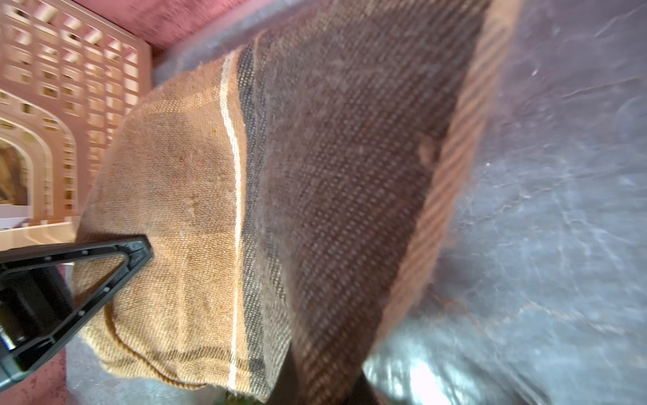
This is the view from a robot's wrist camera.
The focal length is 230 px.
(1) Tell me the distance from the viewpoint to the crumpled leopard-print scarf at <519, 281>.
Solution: I don't see a crumpled leopard-print scarf.
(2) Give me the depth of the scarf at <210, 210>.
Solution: It's roughly 16.1 centimetres from the lens.
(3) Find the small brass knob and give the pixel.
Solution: No small brass knob in view, so I can't say.
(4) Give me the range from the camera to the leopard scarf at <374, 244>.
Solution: I don't see a leopard scarf.
